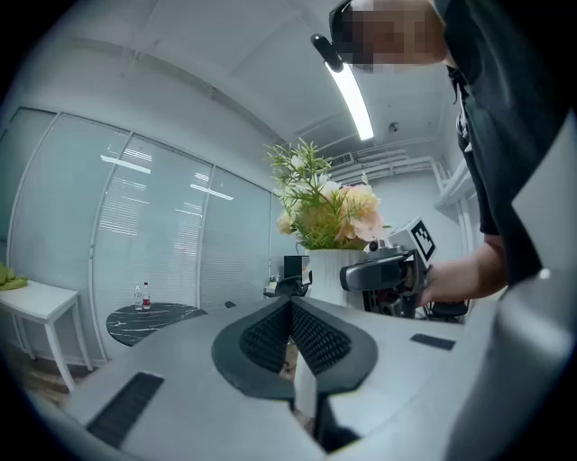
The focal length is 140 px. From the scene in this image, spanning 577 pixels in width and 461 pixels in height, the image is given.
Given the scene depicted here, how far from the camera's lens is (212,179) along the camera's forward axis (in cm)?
158.0

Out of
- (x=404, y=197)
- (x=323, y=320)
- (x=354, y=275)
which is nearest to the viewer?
(x=323, y=320)

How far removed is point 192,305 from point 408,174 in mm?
4209

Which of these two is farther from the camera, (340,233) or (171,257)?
(171,257)

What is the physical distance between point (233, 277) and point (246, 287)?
0.898 feet

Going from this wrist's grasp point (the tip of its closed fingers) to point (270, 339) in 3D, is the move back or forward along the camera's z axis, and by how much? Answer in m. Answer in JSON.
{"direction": "back", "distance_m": 0.032}

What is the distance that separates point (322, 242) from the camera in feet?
0.45

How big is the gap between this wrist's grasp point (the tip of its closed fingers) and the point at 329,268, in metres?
0.04

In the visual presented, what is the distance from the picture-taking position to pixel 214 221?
156.5 cm

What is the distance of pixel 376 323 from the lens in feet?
0.20

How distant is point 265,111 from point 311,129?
0.83m

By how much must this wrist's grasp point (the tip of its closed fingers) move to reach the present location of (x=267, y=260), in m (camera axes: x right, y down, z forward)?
(-0.364, 0.453, 2.071)

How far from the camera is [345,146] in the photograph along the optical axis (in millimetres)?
2436

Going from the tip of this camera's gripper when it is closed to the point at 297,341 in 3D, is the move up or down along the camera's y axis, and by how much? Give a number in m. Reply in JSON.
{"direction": "down", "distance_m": 0.035}

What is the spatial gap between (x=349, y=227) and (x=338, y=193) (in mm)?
36

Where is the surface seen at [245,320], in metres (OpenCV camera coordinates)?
(-0.026, 0.055, 0.070)

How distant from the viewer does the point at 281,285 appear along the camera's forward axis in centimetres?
117.7

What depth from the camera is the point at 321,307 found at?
0.09 metres

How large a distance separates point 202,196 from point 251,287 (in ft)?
4.63

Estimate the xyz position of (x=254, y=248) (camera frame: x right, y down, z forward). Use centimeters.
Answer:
(-52.1, 27.7, 201.8)

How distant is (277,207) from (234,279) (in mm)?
1461

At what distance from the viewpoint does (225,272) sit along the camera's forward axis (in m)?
1.60

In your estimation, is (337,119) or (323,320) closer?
(323,320)

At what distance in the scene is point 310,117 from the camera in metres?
1.91

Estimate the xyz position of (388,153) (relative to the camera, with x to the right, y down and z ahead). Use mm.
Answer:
(1849, -1431, 2013)

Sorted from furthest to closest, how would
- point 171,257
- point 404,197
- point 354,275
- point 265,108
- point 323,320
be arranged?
point 404,197 > point 265,108 > point 171,257 > point 354,275 > point 323,320

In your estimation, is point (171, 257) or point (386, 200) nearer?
point (171, 257)
